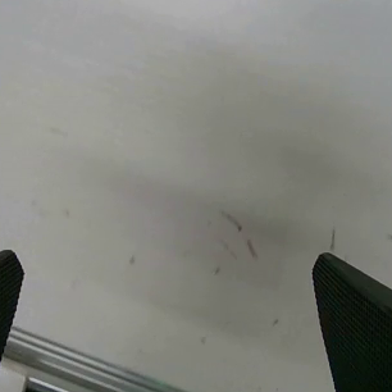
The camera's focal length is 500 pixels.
Distance from camera to the rail at 160,388: does it exceed 60 cm?
A: No
B: Yes
A

What depth would a depth sensor at the camera report for the point at 81,366?
A: 56 cm
B: 86 cm
C: 24 cm
D: 36 cm
D

How far off is the point at 207,202 from whoever took this picture?
A: 13 cm
B: 29 cm
C: 6 cm
D: 63 cm
B

Not the pixel distance, the real one: how far is the rail at 160,388 from the point at 81,366?
A: 6 cm
B: 4 cm
A

Which is the far one, the point at 361,340 or the point at 35,383?
A: the point at 35,383
B: the point at 361,340
A

Work out how far the point at 95,175 is from the camera's viewpoint.
A: 29 cm
B: 245 cm
C: 60 cm
D: 121 cm
A

Checking: how far is the point at 207,202 from the point at 270,337?
A: 21 cm
B: 10 cm
B

